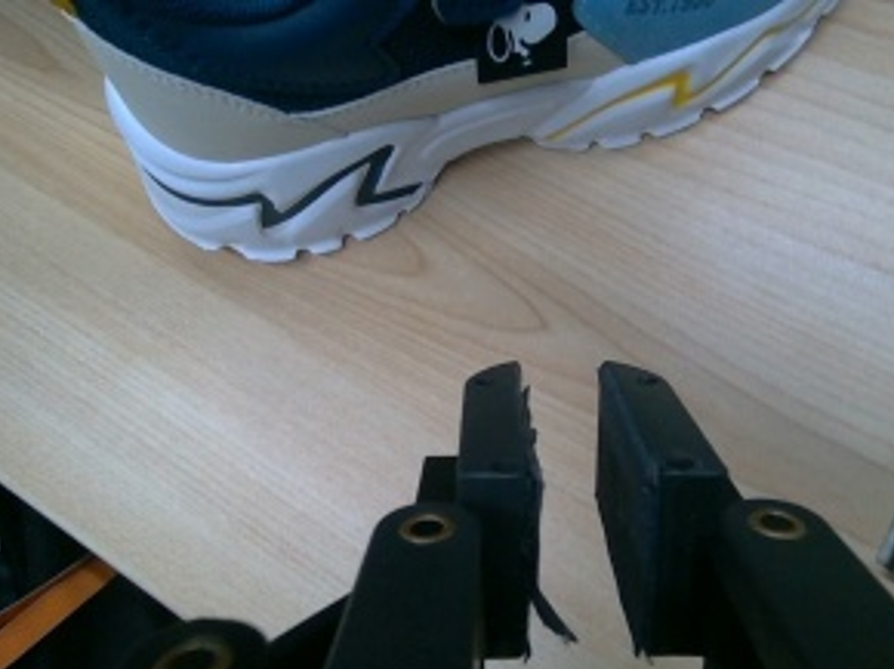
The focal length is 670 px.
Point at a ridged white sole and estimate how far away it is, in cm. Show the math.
Position in the image: (282, 208)
Endpoints: (141, 177), (729, 107)
Span in pixels = sqrt((729 - 141)^2 + (177 - 107)^2) = 592 px
Physical span: about 16.2 cm
Distance from the camera = focal length * physical span / span in pixels = 670 * 16.2 / 592 = 18.3 cm
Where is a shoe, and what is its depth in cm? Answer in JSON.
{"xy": [300, 106], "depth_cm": 14.7}
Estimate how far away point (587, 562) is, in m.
0.17
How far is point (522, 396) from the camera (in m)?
0.10
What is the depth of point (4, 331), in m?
0.21
